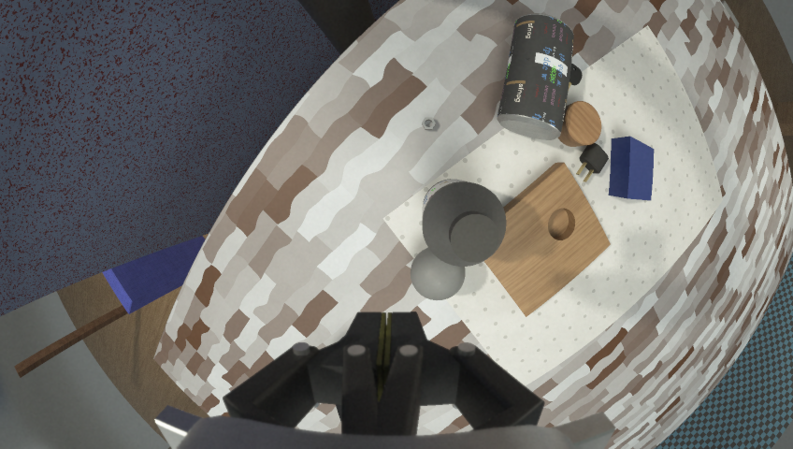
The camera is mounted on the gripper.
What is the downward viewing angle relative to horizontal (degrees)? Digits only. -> 78
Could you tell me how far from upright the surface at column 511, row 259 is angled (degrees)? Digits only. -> 90
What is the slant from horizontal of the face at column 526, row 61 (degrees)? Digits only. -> 42
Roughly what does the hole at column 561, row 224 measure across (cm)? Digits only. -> 4
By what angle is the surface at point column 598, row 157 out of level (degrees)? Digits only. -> 0
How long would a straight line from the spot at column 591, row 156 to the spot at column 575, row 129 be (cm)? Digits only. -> 4
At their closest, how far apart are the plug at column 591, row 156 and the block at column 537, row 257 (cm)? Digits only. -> 1
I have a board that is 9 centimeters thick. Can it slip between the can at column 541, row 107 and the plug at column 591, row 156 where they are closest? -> no
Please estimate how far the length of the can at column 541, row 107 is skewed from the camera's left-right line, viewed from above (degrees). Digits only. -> 76
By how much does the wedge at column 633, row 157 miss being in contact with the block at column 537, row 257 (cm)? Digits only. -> 4
